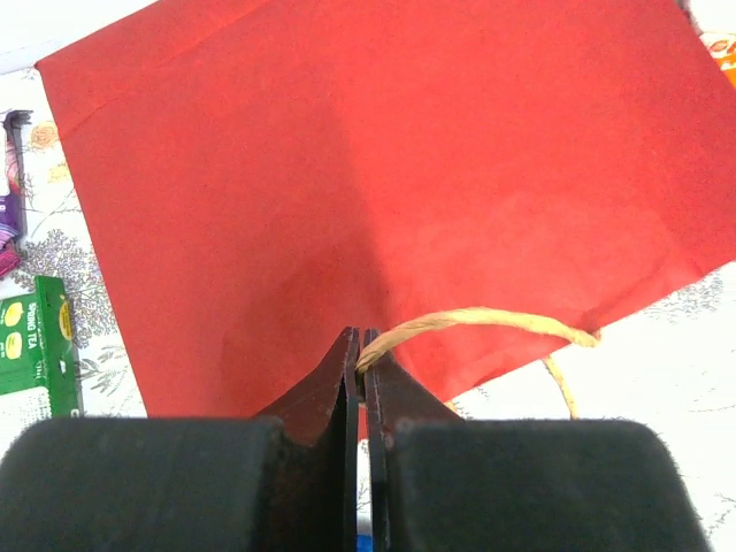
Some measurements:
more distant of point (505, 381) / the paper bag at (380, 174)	point (505, 381)
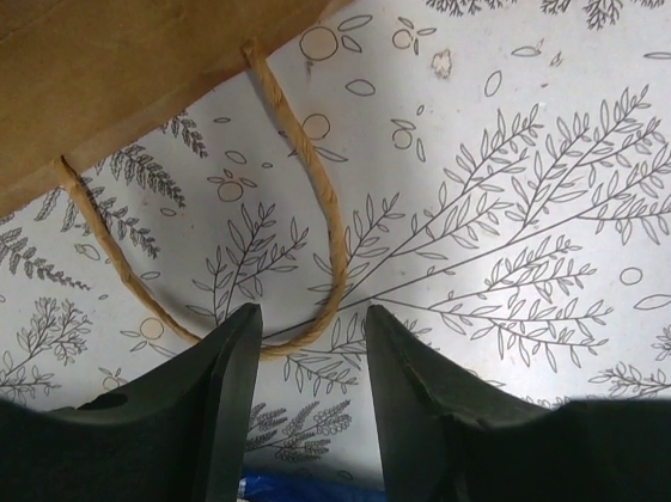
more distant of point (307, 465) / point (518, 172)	point (307, 465)
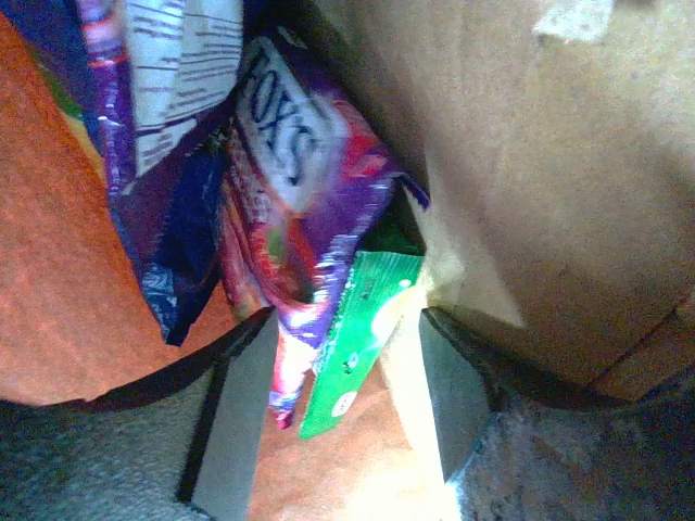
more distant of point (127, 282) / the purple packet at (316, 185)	point (127, 282)
